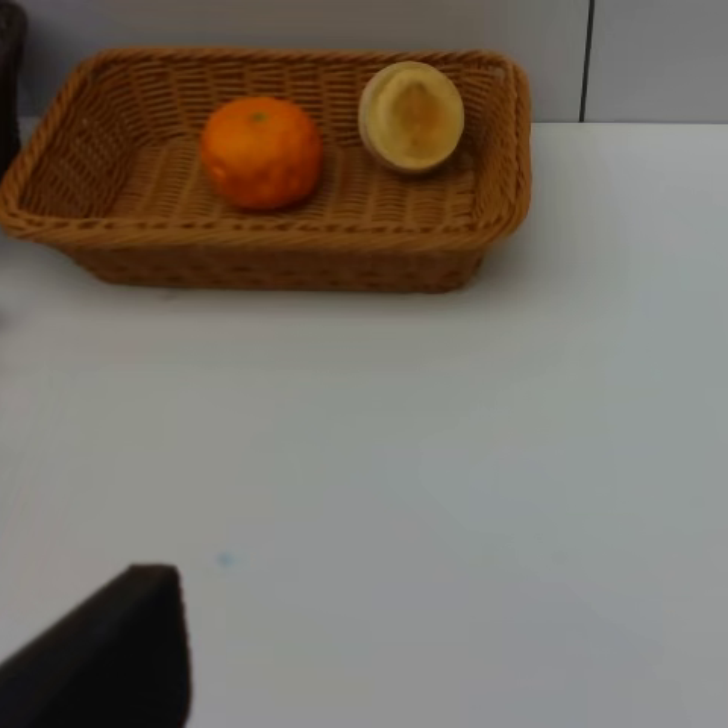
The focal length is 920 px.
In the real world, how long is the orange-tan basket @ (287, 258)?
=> 12.4 inches
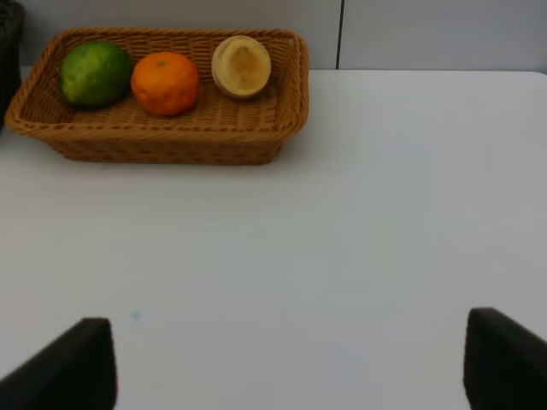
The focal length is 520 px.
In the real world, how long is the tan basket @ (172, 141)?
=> 12.4 inches
